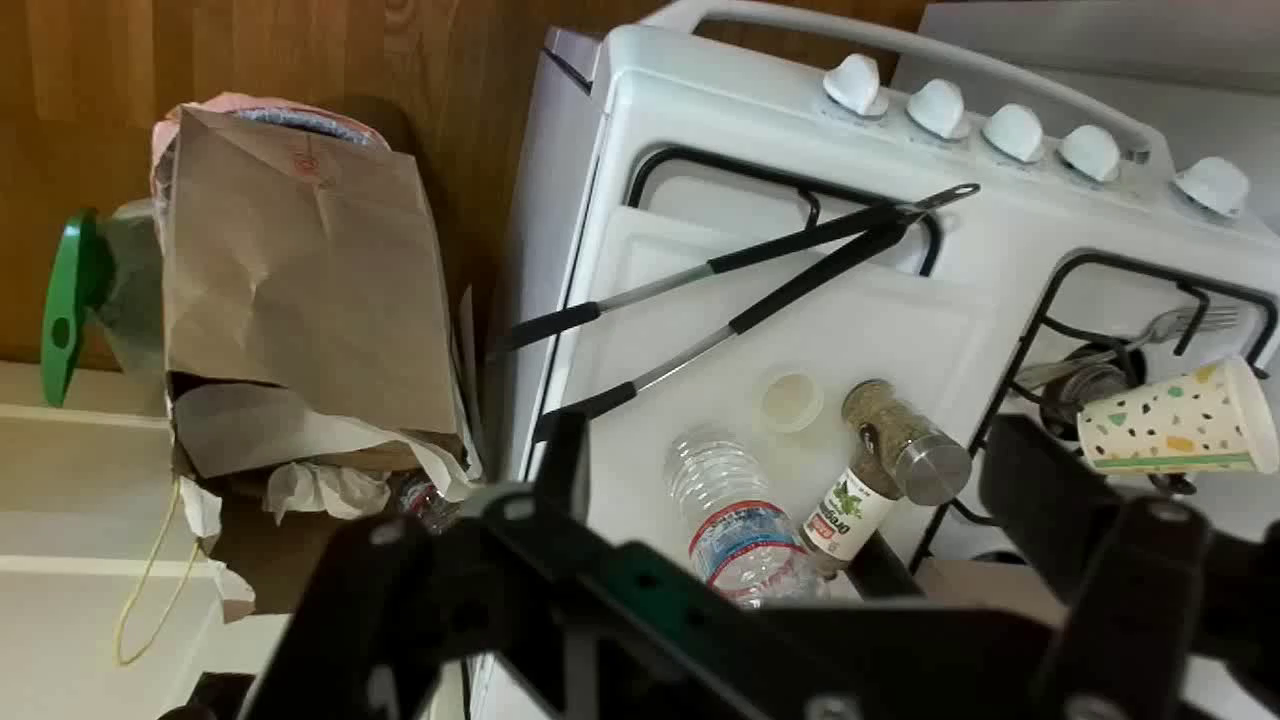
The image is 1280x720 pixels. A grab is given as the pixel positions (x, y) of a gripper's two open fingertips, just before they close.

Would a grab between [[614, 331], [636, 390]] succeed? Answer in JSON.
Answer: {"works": false, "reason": "off_balance"}

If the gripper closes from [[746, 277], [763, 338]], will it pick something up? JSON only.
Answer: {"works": true}

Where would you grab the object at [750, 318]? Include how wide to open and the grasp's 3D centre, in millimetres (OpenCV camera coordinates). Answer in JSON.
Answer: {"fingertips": [[728, 299], [748, 337]], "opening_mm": 31, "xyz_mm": [61, -28, 471]}

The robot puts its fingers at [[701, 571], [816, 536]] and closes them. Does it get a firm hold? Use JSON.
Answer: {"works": true}

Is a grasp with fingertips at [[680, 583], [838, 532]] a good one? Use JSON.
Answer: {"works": true}

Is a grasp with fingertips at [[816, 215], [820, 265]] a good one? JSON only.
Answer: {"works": false, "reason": "off_balance"}

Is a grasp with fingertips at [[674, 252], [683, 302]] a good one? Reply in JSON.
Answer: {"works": true}

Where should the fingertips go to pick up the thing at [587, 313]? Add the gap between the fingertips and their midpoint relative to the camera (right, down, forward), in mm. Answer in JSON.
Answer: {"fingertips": [[666, 259], [678, 301]], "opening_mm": 29, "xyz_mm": [18, -50, 453]}

